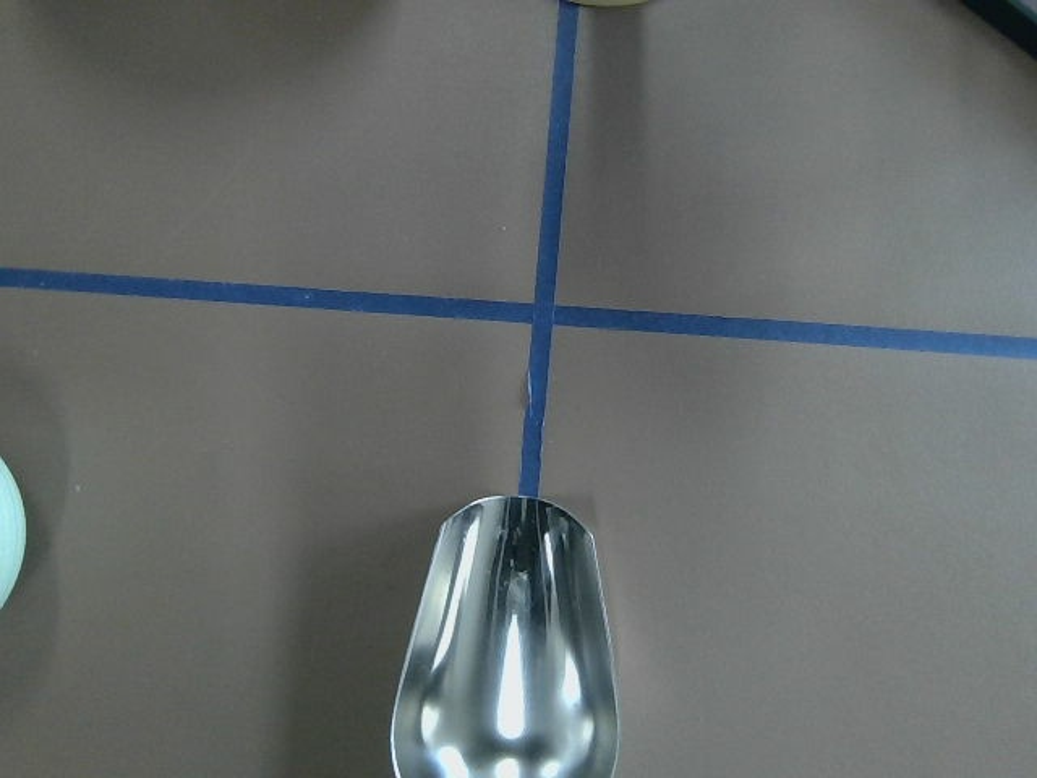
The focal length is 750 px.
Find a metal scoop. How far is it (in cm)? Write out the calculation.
Pixel: (506, 696)
Edges: (412, 637), (608, 637)
Size in the image = 608 − 412 = 196 px
Physical size ≈ 9.0 cm
Distance = focal length × physical size ÷ size in the image = 750 × 9.0 ÷ 196 = 34.4 cm
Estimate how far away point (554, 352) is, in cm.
36.9
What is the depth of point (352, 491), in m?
0.37
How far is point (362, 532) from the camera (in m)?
0.37
